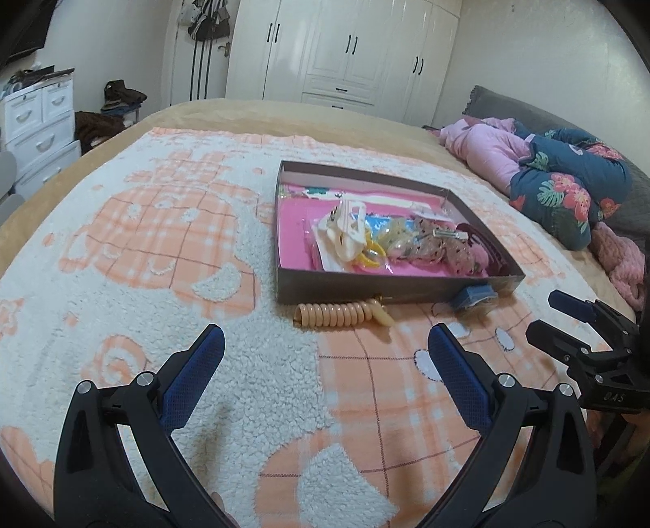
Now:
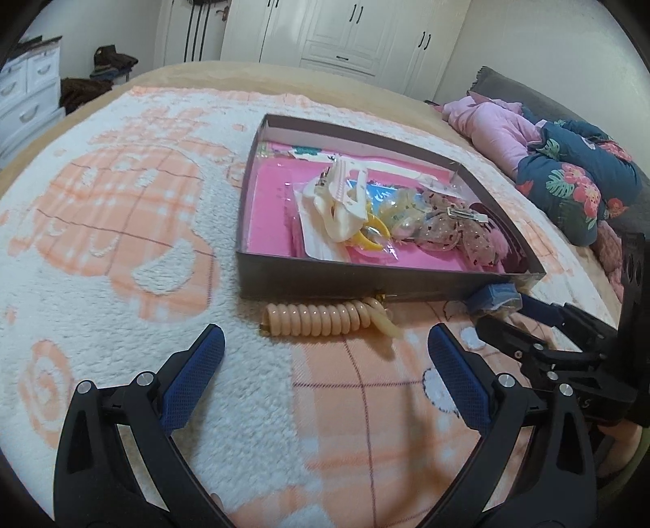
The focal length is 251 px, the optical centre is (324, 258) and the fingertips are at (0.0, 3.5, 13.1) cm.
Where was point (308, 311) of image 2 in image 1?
[327, 308]
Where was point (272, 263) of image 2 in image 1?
[301, 275]
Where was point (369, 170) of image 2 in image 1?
[369, 204]
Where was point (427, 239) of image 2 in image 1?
[416, 256]
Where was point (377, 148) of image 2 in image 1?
[375, 184]
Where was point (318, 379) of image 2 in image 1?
[336, 353]
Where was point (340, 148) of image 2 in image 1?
[344, 186]
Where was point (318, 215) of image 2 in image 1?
[330, 243]
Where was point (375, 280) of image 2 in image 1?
[375, 286]
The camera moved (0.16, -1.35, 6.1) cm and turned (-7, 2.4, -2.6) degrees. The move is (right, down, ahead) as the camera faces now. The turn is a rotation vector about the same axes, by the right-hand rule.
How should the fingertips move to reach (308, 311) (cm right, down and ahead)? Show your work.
Same point in image 1: (327, 308)
Lens distortion: small
With the camera's turn undone = (327, 308) rotated by (7, -2.4, 2.6) degrees = (315, 277)
Shift in y = 277 - 311 = -34 px
Pixels from centre = 277 - 258 = 19 px
Depth = (focal length · move down - pixels from centre · move ahead) / shift = (251 · (-1.35) - 19 · 6.1) / (-34) = (-338.85 - 115.9) / (-34) = -454.75 / (-34) = 13.4 cm
Right of the camera = (x - centre x) · depth / focal length = (308 - 324) · 13.4 / 251 = -0.9 cm
Down from the camera = (y - centre y) · depth / focal length = (311 - 258) · 13.4 / 251 = 2.8 cm
From the fingertips = (right, down, depth) - fingertips = (-0.9, 2.8, 13.4) - (0.0, 3.5, 13.1) = (-0.9, -0.7, 0.3) cm
Would closing now pinch that exact spot? maybe
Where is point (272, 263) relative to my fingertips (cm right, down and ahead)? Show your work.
Same point in image 1: (301, 275)
Lens distortion: small
With the camera's turn undone = (301, 275) rotated by (7, -2.4, 2.6) degrees = (290, 243)
Shift in y = 243 - 263 = -20 px
Pixels from centre = 243 - 258 = -15 px
Depth = (focal length · move down - pixels from centre · move ahead) / shift = (251 · (-1.35) - (-15) · 6.1) / (-20) = (-338.85 - (-91.5)) / (-20) = -247.35 / (-20) = 12.4 cm
Right of the camera = (x - centre x) · depth / focal length = (272 - 324) · 12.4 / 251 = -2.6 cm
Down from the camera = (y - centre y) · depth / focal length = (263 - 258) · 12.4 / 251 = 0.2 cm
From the fingertips = (right, down, depth) - fingertips = (-2.6, 0.2, 12.4) - (0.0, 3.5, 13.1) = (-2.6, -3.3, -0.7) cm
Would closing now pinch that exact spot? no
